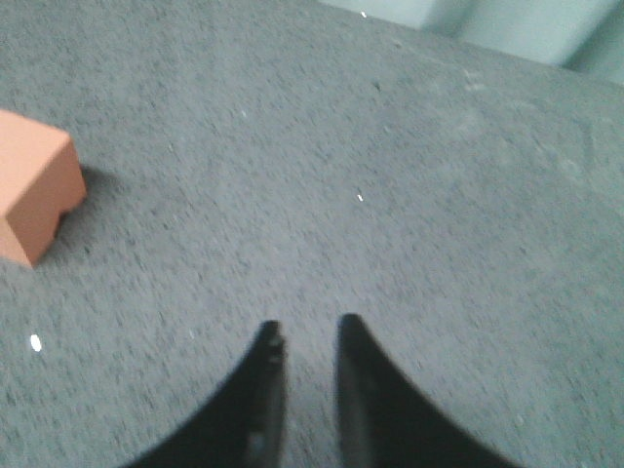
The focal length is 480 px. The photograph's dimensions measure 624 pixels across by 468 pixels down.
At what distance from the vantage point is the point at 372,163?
40.2 centimetres

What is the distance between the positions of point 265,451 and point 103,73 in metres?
0.384

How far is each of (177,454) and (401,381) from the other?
39mm

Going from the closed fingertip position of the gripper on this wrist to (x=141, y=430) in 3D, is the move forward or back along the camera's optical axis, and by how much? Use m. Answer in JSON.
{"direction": "forward", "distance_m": 0.138}

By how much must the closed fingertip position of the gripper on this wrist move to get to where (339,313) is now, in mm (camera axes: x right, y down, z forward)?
(18, 28, 202)

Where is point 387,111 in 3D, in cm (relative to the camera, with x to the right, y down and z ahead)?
(7.2, -10.2, 44.1)

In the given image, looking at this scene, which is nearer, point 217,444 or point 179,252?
point 217,444

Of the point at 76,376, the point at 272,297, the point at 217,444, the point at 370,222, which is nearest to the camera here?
the point at 217,444

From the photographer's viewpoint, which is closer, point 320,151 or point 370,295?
point 370,295

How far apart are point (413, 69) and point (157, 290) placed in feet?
1.103

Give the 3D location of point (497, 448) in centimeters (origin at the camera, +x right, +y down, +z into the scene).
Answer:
(11.5, 13.7, 29.4)

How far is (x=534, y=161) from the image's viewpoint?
1.481 ft

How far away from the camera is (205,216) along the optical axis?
335 mm

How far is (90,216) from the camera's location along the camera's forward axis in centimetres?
31.5

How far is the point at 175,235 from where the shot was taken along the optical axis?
322 millimetres

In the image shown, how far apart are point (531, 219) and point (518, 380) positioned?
0.146 m

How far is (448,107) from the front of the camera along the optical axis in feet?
1.526

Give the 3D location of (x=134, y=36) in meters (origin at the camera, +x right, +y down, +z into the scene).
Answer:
(-0.150, -0.160, 0.416)

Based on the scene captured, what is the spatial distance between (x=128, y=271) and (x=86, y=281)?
0.024 meters

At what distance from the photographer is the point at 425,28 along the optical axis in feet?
1.740

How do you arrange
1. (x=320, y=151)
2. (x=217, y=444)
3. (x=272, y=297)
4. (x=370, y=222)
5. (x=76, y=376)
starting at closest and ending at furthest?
(x=217, y=444) < (x=76, y=376) < (x=272, y=297) < (x=370, y=222) < (x=320, y=151)

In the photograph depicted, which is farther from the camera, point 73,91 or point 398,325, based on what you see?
point 73,91

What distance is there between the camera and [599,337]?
14.06 inches

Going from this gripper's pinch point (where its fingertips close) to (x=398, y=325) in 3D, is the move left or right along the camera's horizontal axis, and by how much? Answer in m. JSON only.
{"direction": "right", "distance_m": 0.057}

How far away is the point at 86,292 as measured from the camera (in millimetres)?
288

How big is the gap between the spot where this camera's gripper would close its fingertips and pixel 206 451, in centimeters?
5.6

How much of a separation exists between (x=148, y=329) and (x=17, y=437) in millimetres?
80
